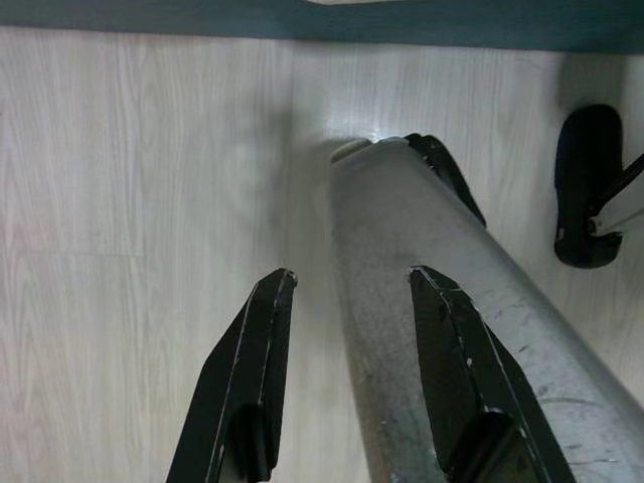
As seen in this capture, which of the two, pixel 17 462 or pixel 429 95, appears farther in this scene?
pixel 17 462

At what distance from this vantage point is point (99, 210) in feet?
1.925

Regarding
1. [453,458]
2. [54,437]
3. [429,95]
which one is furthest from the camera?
[54,437]

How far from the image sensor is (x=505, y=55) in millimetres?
509

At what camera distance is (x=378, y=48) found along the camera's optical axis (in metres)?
0.520

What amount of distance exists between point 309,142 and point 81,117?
12.61 inches

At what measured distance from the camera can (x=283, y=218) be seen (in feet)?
1.856

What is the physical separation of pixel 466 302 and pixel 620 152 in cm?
54.6

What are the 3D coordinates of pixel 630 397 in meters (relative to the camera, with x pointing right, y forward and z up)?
(0.074, 0.098, -0.038)

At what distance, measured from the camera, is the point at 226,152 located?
1.829 feet

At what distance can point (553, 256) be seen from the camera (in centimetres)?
55.1

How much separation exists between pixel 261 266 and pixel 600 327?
0.483 metres

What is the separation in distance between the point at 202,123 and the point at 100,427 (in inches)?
20.03

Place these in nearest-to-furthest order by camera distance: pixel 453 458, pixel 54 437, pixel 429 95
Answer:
pixel 453 458, pixel 429 95, pixel 54 437

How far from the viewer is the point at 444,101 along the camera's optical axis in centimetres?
52.7

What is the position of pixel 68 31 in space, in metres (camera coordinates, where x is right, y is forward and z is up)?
(-0.341, 0.541, 0.277)

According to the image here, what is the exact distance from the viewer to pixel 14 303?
2.051ft

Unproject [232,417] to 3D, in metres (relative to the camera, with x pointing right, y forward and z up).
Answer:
(-0.015, 0.066, -0.028)

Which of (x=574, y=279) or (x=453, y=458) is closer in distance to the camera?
(x=453, y=458)

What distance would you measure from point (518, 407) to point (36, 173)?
694mm

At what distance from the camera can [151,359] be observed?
0.624 metres

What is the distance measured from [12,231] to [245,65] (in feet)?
1.393
